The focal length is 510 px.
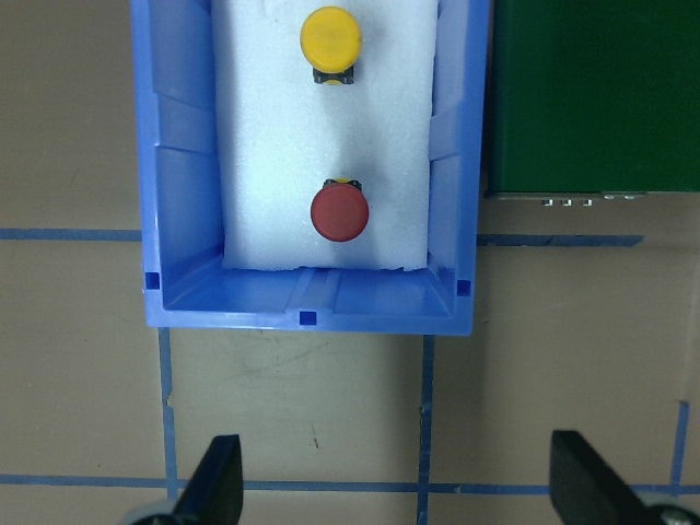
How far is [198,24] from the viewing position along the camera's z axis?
0.361 m

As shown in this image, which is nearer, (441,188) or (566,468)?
(566,468)

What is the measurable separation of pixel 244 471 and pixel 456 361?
226 mm

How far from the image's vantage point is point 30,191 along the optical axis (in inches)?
17.22

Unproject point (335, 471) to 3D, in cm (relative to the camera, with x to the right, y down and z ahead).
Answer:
(-1.7, 19.7, 48.2)

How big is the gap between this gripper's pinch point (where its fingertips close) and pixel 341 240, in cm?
18.9

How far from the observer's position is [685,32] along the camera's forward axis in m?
0.345

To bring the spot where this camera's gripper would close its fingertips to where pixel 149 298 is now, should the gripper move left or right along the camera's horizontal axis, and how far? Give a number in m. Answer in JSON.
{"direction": "left", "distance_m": 0.137}

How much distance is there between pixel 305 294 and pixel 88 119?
25.1 centimetres

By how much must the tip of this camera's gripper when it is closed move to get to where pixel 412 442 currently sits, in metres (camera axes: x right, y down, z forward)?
(0.044, 0.110, 0.316)

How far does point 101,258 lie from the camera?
0.447 m

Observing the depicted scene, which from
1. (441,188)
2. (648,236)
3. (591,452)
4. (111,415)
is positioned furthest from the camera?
(111,415)

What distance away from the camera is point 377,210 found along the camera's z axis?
0.407m

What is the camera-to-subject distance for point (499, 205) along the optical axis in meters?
0.437

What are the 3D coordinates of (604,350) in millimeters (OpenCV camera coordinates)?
(228, 78, 460)

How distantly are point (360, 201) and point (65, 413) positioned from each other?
359mm

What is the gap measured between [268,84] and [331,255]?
0.141 metres

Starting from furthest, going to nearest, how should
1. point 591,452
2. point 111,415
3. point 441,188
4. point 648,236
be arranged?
point 111,415
point 648,236
point 441,188
point 591,452

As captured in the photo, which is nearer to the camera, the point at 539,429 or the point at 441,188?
the point at 441,188

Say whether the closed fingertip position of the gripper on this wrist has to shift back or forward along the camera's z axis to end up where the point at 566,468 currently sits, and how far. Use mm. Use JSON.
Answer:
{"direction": "back", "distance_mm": 25}

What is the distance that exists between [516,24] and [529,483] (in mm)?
402

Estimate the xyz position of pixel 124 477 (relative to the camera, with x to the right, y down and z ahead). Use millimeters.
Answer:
(-219, 204, 484)

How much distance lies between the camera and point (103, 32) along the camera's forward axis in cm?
41.4

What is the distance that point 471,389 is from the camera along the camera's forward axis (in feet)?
1.532

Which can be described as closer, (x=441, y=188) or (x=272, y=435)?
(x=441, y=188)

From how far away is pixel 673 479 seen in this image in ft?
1.581

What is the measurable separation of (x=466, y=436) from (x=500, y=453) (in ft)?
0.120
